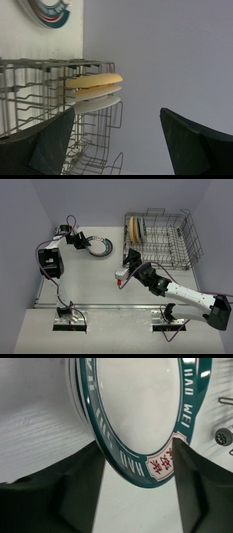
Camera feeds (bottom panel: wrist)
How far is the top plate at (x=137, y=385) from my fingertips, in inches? 3.7 inches.
